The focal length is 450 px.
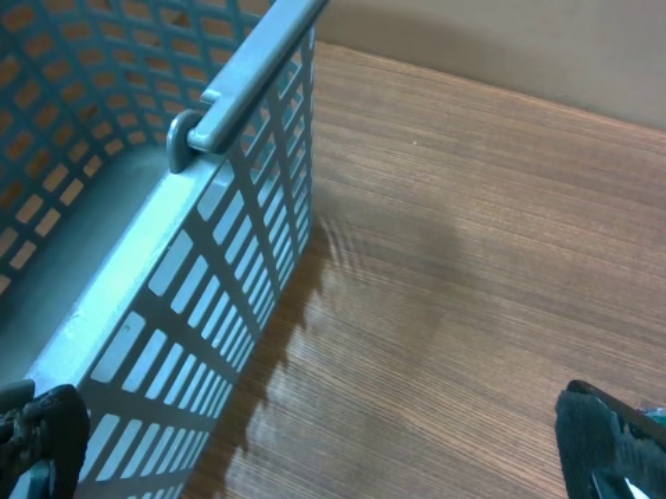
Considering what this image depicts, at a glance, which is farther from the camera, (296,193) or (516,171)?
(516,171)

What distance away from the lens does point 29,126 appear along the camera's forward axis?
14.43 inches

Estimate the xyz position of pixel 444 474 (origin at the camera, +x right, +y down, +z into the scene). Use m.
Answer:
(0.085, 0.172, 0.342)

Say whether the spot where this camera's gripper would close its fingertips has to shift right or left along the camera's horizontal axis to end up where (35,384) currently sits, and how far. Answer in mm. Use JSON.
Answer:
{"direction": "left", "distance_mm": 77}

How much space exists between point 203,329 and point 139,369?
0.185 feet

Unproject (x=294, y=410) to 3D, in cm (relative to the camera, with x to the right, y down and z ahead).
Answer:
(-3.2, 13.5, 37.3)

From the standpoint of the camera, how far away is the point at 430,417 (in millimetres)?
362

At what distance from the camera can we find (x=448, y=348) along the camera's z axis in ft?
1.27

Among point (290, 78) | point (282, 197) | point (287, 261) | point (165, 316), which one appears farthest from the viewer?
point (287, 261)

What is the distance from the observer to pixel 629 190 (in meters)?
0.44

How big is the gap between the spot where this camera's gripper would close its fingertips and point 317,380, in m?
0.30

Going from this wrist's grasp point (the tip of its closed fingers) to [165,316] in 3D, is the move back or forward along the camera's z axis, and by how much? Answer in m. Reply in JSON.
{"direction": "forward", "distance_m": 0.090}

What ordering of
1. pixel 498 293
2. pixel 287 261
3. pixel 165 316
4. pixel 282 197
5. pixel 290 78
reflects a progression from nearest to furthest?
pixel 165 316 → pixel 290 78 → pixel 282 197 → pixel 287 261 → pixel 498 293

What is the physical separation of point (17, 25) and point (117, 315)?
31.9 cm

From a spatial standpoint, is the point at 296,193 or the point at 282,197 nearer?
the point at 282,197

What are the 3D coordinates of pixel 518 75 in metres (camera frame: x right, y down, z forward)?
(0.205, -0.192, 0.500)

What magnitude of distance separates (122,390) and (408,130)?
412 millimetres

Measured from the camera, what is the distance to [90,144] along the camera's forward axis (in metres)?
0.43

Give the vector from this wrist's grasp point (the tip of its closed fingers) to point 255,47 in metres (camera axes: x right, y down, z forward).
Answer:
(-0.026, -0.111, 0.075)

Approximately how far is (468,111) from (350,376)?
32.0cm

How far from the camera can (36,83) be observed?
35.6cm

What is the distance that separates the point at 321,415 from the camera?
370mm

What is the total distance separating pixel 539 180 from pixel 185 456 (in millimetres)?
402

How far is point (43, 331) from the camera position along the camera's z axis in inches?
15.24

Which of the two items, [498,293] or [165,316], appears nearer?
[165,316]

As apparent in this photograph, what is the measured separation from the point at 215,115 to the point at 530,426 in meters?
0.34

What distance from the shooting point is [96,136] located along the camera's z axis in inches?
17.03
